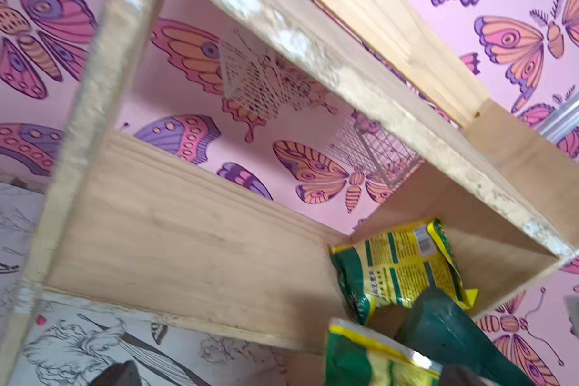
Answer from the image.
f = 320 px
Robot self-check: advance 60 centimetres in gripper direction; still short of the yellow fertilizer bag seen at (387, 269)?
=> no
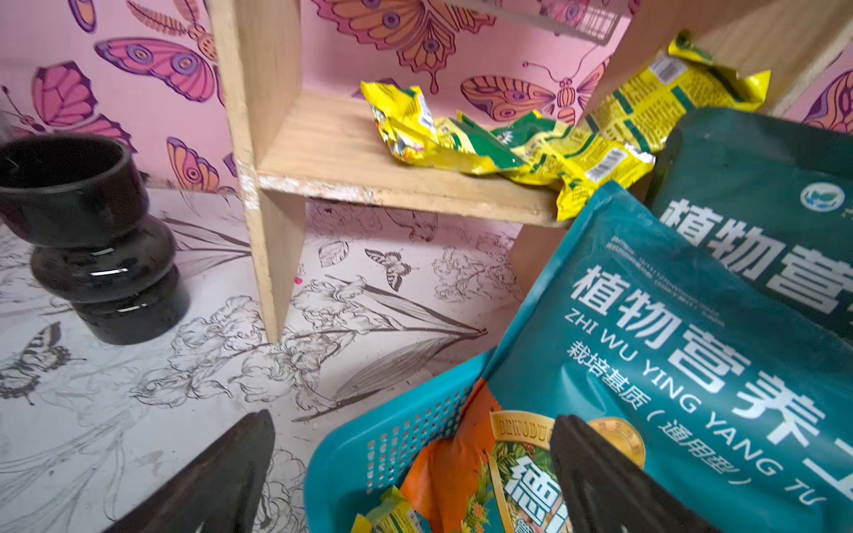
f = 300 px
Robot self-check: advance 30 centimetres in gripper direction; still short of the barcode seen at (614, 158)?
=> no
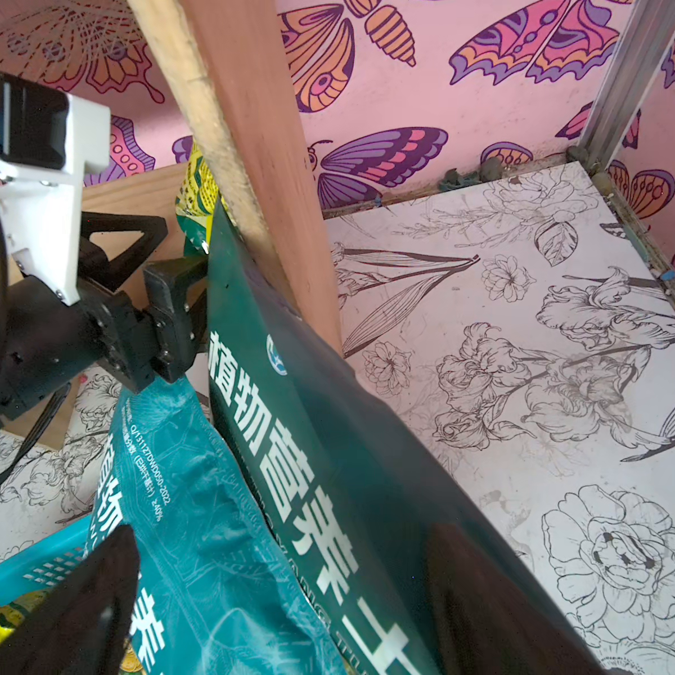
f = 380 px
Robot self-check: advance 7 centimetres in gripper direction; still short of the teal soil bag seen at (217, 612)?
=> no
